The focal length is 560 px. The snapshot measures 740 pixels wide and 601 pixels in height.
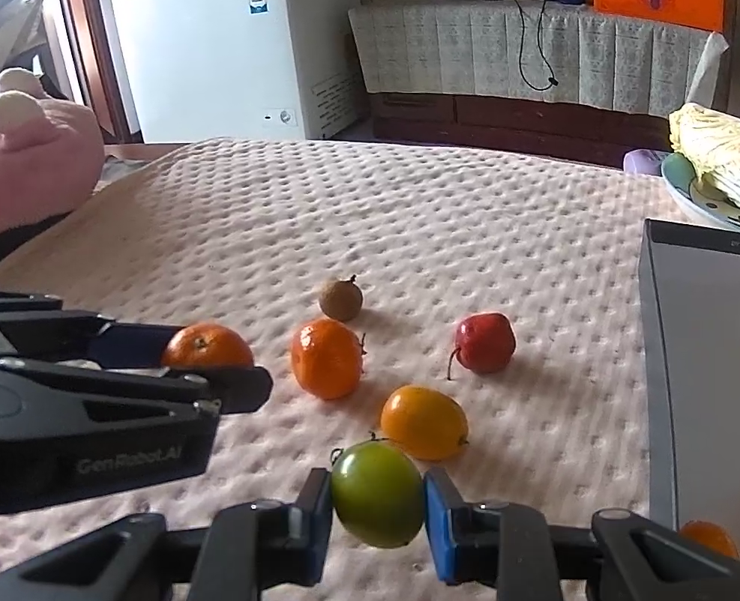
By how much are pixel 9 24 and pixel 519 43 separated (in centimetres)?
146.1

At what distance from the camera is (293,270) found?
1.302ft

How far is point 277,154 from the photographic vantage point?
1.995 feet

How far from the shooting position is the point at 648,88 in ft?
4.796

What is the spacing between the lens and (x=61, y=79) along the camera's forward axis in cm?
208.6

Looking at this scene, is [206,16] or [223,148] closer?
[223,148]

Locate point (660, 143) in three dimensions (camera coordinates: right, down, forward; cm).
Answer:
(91.0, -51.1, 153.7)

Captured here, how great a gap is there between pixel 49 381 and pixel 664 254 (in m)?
0.341

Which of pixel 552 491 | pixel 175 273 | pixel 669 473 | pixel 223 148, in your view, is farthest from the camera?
pixel 223 148

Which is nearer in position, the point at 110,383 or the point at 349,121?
the point at 110,383

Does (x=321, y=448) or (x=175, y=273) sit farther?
(x=175, y=273)

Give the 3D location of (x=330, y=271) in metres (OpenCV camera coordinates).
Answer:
(-0.028, -0.021, 0.392)

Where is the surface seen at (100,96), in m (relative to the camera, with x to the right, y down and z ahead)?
(-1.190, -0.930, 2.158)

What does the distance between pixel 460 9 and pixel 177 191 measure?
56.13 inches

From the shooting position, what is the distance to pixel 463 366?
28.7cm

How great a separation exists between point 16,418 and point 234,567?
7.5 cm

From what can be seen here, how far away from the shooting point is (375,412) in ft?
0.901

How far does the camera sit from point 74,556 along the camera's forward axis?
69 millimetres

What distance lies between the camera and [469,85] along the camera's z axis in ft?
5.753

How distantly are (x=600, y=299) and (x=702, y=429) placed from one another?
0.120 meters

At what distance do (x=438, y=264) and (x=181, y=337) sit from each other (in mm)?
209

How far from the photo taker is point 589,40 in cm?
146.9

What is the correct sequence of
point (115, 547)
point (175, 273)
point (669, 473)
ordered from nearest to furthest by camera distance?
point (115, 547) → point (669, 473) → point (175, 273)
